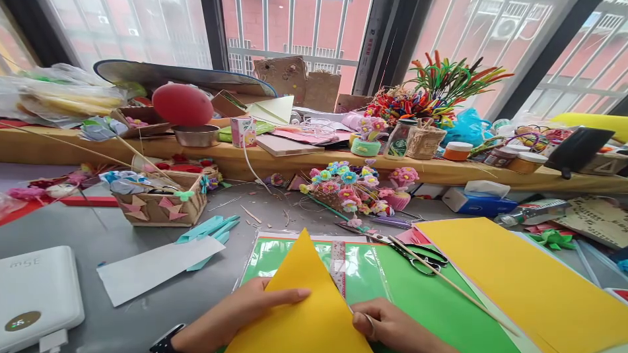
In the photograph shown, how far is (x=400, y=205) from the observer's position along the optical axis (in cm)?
51.6

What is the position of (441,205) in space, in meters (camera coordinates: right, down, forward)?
(0.380, 0.115, 0.599)

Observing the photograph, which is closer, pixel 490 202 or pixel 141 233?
pixel 141 233

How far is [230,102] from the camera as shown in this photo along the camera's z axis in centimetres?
64.9

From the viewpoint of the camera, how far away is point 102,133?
35.3cm

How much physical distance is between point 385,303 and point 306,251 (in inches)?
4.60

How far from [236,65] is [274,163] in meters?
0.840

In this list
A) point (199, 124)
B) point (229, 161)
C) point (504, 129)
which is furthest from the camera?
point (504, 129)

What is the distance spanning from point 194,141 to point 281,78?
0.697m

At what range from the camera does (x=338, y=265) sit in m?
0.327

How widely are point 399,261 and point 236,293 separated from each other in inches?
10.62

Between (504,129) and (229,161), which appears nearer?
(229,161)

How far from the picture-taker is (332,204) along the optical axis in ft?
1.614

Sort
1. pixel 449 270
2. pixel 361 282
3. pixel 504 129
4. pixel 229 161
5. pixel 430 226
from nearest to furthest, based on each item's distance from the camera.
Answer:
pixel 361 282 < pixel 449 270 < pixel 430 226 < pixel 229 161 < pixel 504 129

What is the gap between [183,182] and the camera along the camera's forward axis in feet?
1.416

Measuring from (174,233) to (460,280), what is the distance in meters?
0.494

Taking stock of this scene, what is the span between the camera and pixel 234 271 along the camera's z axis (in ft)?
0.989

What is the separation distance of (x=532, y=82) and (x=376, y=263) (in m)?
1.272

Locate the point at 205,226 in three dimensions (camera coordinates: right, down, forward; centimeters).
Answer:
(-20.1, 12.4, 38.5)

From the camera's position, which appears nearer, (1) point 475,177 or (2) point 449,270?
(2) point 449,270

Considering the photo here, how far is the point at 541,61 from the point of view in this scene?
2.884ft

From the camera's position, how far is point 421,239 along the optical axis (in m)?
0.414

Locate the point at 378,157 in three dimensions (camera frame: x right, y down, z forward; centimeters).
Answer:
(16.9, -6.4, 54.5)
